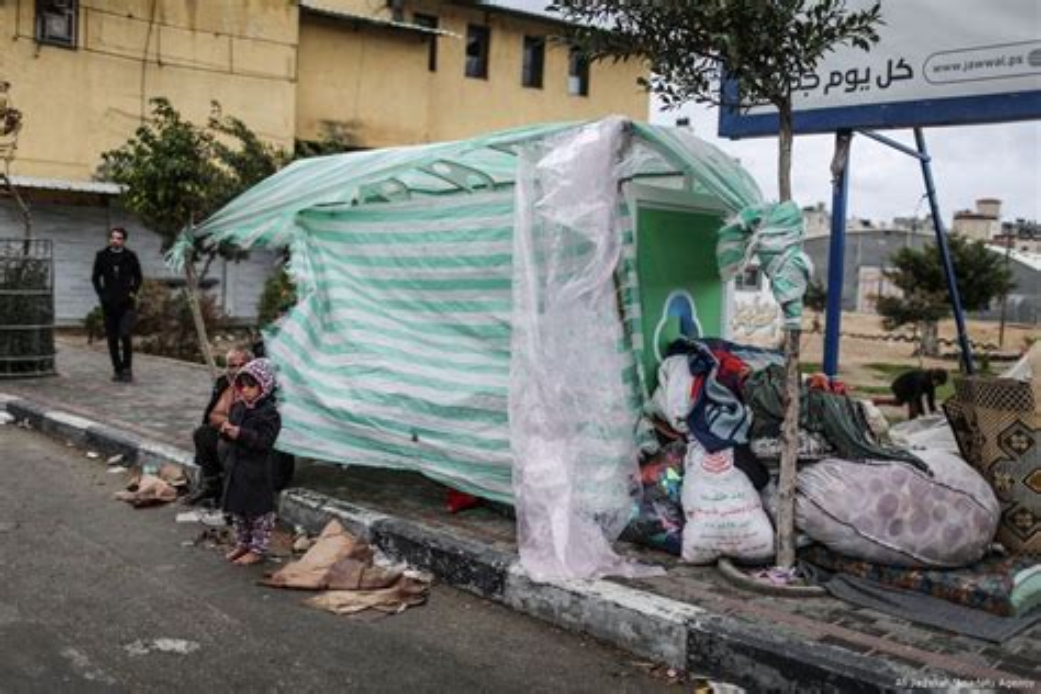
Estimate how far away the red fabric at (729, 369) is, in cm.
575.4
